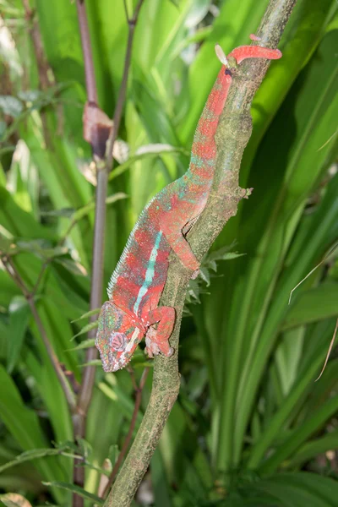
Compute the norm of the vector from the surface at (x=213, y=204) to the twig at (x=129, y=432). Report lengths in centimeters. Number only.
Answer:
23.8
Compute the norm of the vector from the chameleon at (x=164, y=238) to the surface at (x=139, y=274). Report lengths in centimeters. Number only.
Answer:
4.2
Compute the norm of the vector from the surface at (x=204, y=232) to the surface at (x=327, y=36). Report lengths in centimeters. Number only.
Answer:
38.6
